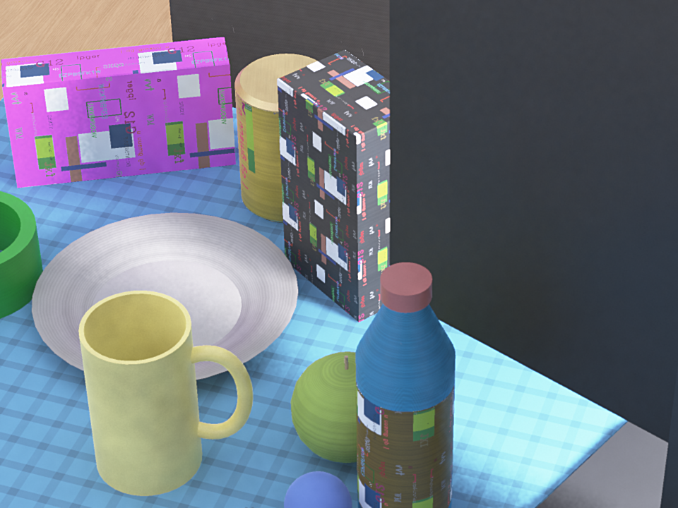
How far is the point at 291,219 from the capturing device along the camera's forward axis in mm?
1405

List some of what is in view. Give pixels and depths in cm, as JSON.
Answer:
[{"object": "mug", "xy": [150, 392], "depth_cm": 120.2}, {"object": "plate", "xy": [179, 264], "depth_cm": 143.4}]

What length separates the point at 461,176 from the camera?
117.9 cm

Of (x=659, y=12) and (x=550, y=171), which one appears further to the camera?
(x=550, y=171)

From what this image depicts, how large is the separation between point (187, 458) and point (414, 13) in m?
0.330

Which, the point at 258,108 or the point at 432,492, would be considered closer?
the point at 432,492

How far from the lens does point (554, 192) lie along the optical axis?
1.130 m

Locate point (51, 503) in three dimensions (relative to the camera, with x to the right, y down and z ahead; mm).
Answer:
(-185, 161, 1253)

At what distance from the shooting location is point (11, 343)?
1.375m

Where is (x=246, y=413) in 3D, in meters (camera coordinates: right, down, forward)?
(-0.059, 0.102, 1.245)

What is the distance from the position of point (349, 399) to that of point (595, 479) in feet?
0.547

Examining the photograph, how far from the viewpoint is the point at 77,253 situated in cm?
142.9

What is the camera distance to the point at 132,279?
1.422 meters

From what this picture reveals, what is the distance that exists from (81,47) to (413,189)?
64.53 inches

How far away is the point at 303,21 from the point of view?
190.9 centimetres

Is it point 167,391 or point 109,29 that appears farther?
point 109,29

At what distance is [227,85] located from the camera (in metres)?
1.487

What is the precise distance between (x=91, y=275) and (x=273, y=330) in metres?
0.153
